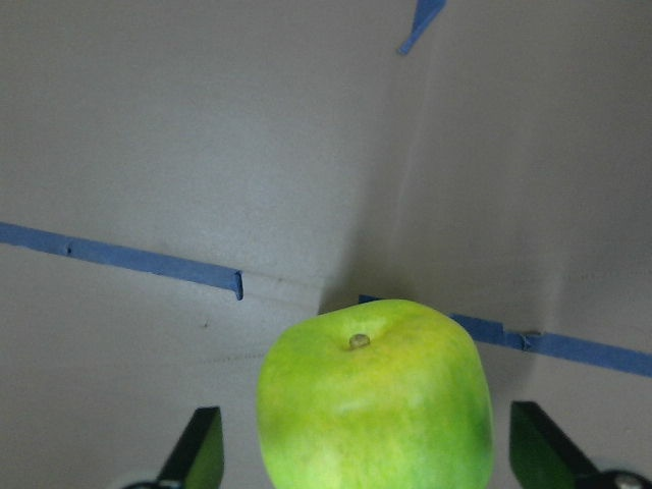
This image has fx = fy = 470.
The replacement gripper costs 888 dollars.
<question>Measure the straight-line distance from the apple at <375, 396> to point <351, 317>. Report lengths in centimeters. A rough figure will do.</question>
<answer>Approx. 3 cm</answer>
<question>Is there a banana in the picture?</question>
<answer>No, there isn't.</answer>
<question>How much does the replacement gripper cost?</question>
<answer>The replacement gripper costs 888 dollars.</answer>
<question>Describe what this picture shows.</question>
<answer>A green, apple-like fruit sits between two dark gripper fingers above a plain greyish surface marked with strips of blue tape.</answer>
<question>Next: point <195, 66> or point <173, 389>, which is closer to the camera?</question>
<answer>Point <195, 66></answer>
<question>Say which is more distant from the camera: point <16, 321> or the apple at <375, 396>.</question>
<answer>Point <16, 321></answer>
<question>Determine whether point <351, 317> is located at a distance greater than 30 cm from the camera. Return a boolean.</question>
<answer>False</answer>
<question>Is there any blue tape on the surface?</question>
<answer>Yes, there are strips of blue tape on the surface.</answer>
